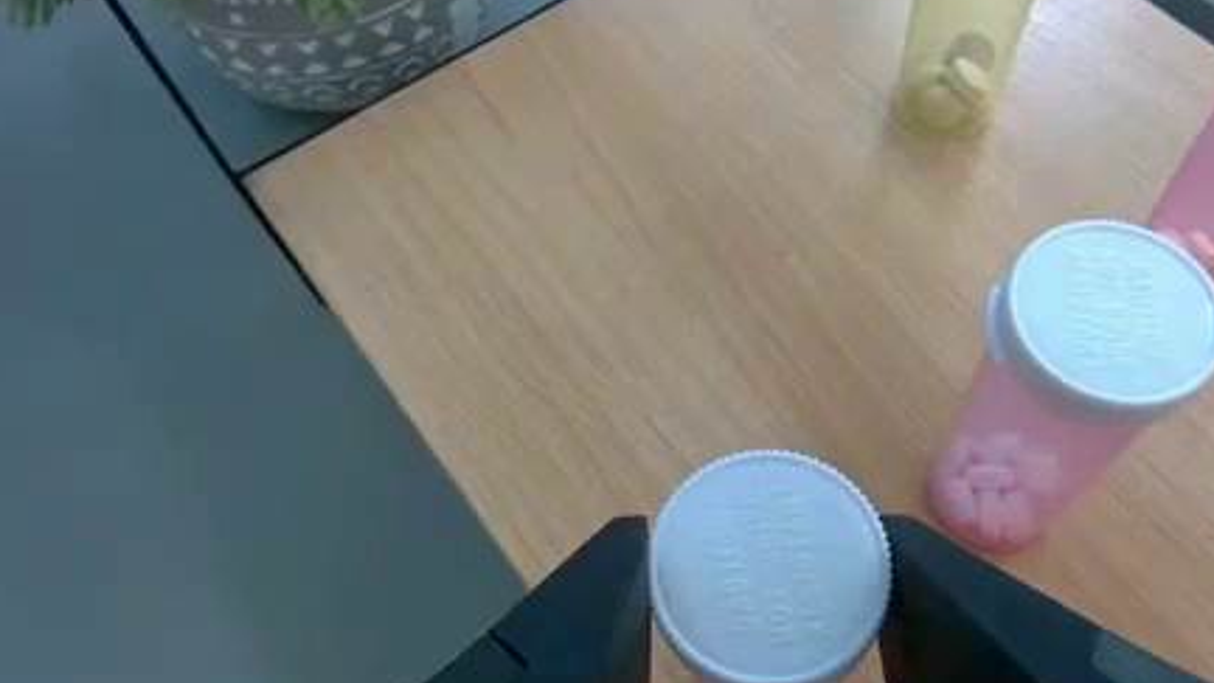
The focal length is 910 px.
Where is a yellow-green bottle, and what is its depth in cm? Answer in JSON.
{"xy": [993, 7], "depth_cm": 16.9}
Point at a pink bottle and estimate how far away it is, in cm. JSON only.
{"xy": [1105, 316], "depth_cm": 10.8}
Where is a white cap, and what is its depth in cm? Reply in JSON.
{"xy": [768, 532], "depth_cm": 9.8}
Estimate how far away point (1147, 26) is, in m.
0.214
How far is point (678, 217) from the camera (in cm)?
19.5
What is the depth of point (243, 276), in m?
0.246
